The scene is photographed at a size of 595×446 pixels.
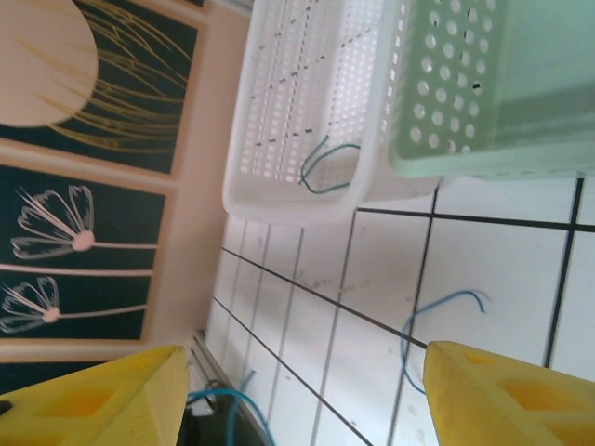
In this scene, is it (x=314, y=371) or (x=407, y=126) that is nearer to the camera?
(x=407, y=126)

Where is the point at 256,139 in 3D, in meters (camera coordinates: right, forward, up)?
(-0.049, 0.437, 0.104)

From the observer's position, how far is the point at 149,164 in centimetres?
73.4

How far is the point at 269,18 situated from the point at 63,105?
1.463 ft

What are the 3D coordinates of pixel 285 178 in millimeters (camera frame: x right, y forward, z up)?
(-14, 442, 58)

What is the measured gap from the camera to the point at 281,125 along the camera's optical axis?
446 millimetres

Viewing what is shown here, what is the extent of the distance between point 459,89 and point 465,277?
0.13 m

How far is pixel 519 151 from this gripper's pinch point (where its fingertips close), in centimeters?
12.8

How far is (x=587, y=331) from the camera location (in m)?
0.19

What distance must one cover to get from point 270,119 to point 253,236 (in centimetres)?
21.9

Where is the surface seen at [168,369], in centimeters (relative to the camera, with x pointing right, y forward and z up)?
(-2.9, 8.2, -3.2)

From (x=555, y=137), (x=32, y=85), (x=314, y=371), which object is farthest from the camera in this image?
(x=32, y=85)

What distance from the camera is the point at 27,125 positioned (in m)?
0.64

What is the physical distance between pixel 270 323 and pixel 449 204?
1.023 feet

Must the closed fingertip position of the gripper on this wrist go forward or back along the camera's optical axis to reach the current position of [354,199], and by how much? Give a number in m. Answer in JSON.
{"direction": "forward", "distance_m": 0.117}

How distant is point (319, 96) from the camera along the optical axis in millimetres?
459

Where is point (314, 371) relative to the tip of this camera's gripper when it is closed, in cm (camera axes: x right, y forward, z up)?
(1.7, 30.3, -12.2)

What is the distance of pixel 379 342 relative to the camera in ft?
1.05

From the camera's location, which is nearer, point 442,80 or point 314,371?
point 442,80

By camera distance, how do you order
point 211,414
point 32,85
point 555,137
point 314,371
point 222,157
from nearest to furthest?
point 555,137 < point 314,371 < point 211,414 < point 32,85 < point 222,157

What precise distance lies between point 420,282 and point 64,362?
27.93 inches

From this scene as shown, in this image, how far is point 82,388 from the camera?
7.1cm

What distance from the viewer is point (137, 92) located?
2.332 feet

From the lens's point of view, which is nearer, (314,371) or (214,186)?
(314,371)

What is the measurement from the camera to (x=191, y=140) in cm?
76.5

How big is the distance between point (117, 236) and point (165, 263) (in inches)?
4.21

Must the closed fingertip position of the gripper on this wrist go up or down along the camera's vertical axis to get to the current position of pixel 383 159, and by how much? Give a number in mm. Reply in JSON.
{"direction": "up", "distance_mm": 75}
